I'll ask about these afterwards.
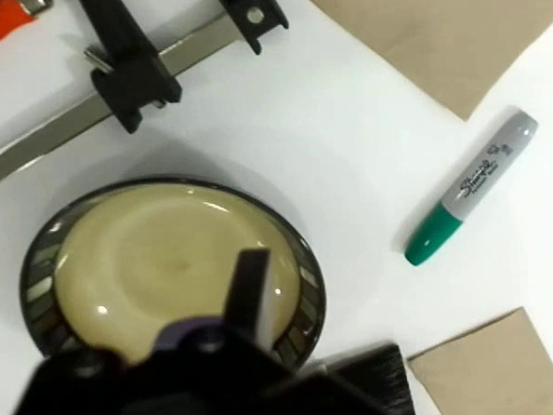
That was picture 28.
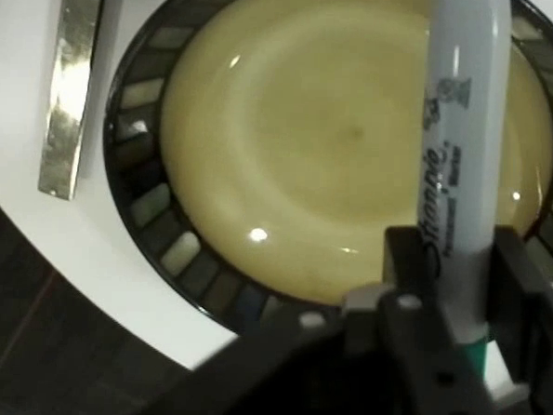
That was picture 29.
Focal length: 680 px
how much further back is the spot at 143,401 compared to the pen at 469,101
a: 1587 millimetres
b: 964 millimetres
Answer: a: 1587 millimetres
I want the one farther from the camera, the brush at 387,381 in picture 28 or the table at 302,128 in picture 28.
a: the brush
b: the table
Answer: a: the brush
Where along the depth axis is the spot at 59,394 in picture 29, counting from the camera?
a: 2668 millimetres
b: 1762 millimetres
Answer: b: 1762 millimetres
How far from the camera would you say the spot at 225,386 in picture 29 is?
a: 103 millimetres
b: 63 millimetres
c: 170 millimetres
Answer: a: 103 millimetres
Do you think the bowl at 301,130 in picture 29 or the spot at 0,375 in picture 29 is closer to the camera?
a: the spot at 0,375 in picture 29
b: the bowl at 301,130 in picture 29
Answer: b: the bowl at 301,130 in picture 29
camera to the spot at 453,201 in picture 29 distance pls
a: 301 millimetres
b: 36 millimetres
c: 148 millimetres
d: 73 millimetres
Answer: c: 148 millimetres
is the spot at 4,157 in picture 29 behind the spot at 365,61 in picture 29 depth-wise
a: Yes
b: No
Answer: a: Yes
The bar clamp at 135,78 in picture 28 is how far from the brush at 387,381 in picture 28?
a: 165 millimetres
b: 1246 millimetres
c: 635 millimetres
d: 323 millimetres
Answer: d: 323 millimetres
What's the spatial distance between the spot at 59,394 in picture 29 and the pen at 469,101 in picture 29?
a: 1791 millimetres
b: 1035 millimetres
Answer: a: 1791 millimetres
